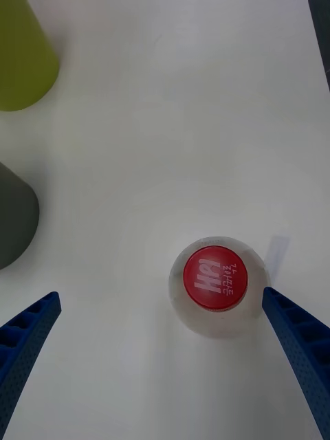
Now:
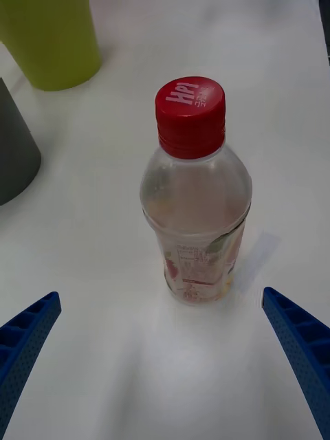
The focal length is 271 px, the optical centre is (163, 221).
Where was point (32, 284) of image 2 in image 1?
[77, 332]
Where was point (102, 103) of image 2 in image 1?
[77, 117]
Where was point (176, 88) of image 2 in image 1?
[200, 268]
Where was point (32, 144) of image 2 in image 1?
[25, 191]
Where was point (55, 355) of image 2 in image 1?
[118, 389]
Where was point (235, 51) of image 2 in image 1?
[202, 14]
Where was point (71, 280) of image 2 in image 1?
[109, 321]
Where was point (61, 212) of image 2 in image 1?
[77, 255]
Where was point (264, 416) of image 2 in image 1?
[299, 405]
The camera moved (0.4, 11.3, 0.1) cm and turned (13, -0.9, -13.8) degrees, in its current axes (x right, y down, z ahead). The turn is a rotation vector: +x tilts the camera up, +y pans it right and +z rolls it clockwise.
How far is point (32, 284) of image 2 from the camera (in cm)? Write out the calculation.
In image 1: (77, 332)
Lens distortion: small
Without the rotation = (77, 332) rotated by (-13, 0.9, 13.8) degrees = (37, 383)
Shift in y = 383 - 284 = 99 px
Pixels from centre = 383 - 221 = 162 px
Depth = (focal length * move down - pixels from centre * move ahead) / shift = (271 * 11.3 - 162 * 0.1) / 99 = (3062.3 - 16.2) / 99 = 3046.1 / 99 = 30.8 cm
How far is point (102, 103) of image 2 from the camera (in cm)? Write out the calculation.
In image 1: (77, 117)
Lens distortion: small
Without the rotation = (77, 117) rotated by (-13, 0.9, 13.8) degrees = (105, 167)
Shift in y = 167 - 103 = 64 px
Pixels from centre = 167 - 221 = -54 px
Depth = (focal length * move down - pixels from centre * move ahead) / shift = (271 * 11.3 - (-54) * 0.1) / 64 = (3062.3 - (-5.4)) / 64 = 3067.7 / 64 = 47.9 cm
